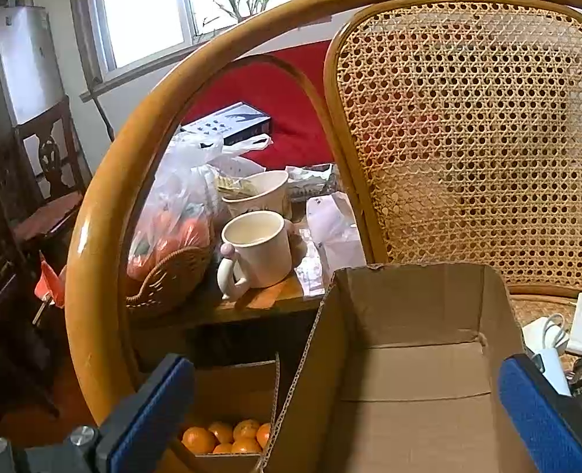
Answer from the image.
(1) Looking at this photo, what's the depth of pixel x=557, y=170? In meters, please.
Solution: around 0.329 meters
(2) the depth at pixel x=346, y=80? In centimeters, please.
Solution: around 36.8 centimeters
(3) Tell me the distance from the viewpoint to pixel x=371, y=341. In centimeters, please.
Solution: around 37.7 centimeters
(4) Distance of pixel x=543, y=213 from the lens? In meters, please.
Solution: around 0.349 meters
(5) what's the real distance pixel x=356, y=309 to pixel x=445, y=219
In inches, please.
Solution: around 5.9 inches
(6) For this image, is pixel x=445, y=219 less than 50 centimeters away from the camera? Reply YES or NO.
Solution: YES
